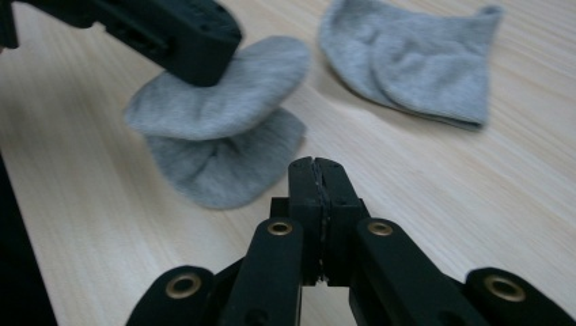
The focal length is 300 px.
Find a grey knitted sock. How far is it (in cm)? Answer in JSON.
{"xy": [406, 56], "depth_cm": 15.4}
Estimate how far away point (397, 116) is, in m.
0.159
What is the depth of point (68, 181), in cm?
15.3
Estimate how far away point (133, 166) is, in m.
0.155
